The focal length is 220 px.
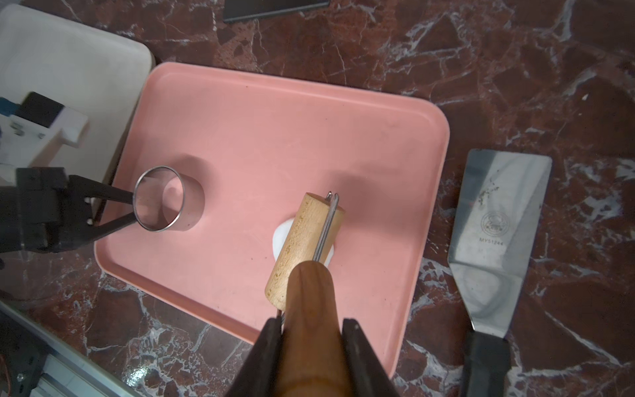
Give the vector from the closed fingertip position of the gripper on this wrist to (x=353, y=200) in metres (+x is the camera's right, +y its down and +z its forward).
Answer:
(0.045, -0.050, 0.140)

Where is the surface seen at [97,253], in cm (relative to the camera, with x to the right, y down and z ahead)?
(-27.5, 6.5, 28.9)

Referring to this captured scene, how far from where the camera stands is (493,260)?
0.201 m

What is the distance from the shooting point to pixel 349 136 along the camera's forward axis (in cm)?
24.4

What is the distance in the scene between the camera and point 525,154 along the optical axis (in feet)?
0.635

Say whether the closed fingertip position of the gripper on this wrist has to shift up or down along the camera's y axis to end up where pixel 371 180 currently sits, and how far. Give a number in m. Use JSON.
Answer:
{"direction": "up", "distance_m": 0.070}

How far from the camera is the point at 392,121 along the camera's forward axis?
236mm

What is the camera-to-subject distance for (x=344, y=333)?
2.92 inches

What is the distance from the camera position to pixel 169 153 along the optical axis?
0.295 meters

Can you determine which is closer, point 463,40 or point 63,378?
point 463,40

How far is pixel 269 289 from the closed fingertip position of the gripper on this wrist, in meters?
0.103

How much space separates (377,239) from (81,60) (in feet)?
1.673

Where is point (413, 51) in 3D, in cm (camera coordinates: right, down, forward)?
(11.2, -15.1, 24.3)

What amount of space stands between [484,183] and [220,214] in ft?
0.905

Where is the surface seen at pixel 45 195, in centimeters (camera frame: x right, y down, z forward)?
(-23.6, -0.4, 19.9)

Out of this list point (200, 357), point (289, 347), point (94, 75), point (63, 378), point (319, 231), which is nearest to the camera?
point (289, 347)

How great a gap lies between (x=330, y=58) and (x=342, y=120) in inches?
2.98

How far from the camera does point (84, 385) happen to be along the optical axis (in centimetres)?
28.6

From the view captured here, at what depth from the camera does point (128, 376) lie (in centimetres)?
27.4

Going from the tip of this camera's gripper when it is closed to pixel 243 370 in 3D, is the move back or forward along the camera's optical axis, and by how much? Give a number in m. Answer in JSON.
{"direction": "back", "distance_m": 0.038}

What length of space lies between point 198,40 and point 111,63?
0.150m

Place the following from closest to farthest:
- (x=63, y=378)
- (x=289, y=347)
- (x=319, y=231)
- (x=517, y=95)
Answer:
(x=289, y=347)
(x=319, y=231)
(x=517, y=95)
(x=63, y=378)

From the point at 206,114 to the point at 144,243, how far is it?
0.572 ft

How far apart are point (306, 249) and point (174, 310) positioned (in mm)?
205

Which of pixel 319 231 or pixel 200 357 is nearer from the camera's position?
pixel 319 231

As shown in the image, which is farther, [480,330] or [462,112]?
[462,112]

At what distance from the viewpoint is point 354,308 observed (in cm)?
22.4
